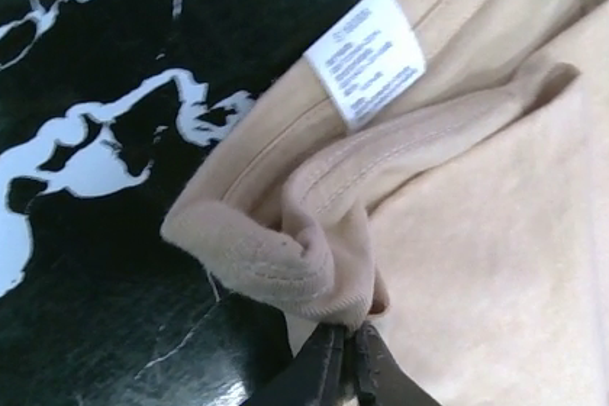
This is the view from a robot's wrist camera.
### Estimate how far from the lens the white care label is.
6.0in.

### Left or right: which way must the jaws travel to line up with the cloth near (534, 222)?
Right.

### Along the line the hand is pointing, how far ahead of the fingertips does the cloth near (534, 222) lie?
2.2in.

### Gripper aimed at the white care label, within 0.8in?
Nope.

